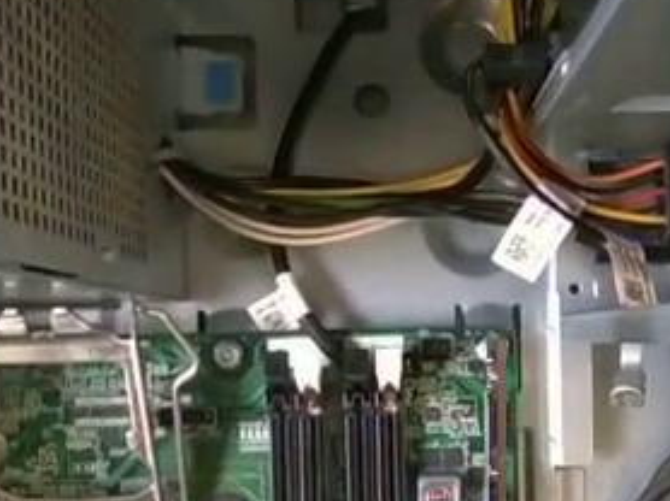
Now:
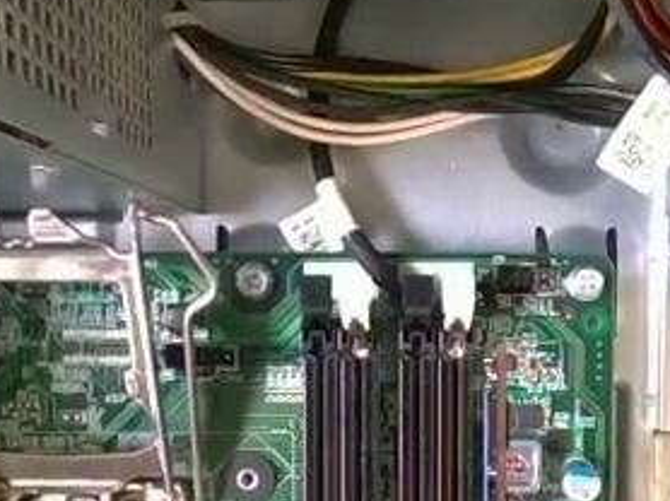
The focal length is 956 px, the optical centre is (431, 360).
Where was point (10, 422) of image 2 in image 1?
[33, 474]
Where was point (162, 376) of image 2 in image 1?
[156, 434]
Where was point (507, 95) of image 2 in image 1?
[426, 202]
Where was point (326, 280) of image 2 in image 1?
[284, 355]
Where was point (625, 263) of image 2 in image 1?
[527, 331]
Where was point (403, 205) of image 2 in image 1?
[347, 289]
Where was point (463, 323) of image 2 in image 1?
[394, 386]
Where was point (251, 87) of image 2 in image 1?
[223, 204]
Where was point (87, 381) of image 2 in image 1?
[95, 439]
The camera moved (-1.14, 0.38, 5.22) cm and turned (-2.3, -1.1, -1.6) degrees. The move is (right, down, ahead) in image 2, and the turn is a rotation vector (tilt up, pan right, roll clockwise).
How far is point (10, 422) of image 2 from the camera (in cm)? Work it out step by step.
Match in image 1: (33, 474)
Lens distortion: small
Without the rotation = (33, 474) rotated by (2.3, 1.1, 1.6) degrees = (53, 424)
Parallax in x = 53 - 10 = 43 px
Pixels from centre = 53 - 431 = -378 px
Depth = (focal length * move right - pixels from centre * move ahead) / parallax = (956 * (-1.14) - (-378) * 5.22) / 43 = (-1089.84 - (-1973.16)) / 43 = 883.32 / 43 = 20.5 cm
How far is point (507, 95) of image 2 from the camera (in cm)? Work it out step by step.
Match in image 1: (426, 202)
Lens distortion: small
Without the rotation = (426, 202) rotated by (2.3, 1.1, 1.6) degrees = (449, 162)
Parallax in y = 162 - 95 = 67 px
Pixels from centre = 162 - 360 = -198 px
Depth = (focal length * move down - pixels from centre * move ahead) / parallax = (956 * 0.38 - (-198) * 5.22) / 67 = (363.28 - (-1033.56)) / 67 = 1396.84 / 67 = 20.8 cm
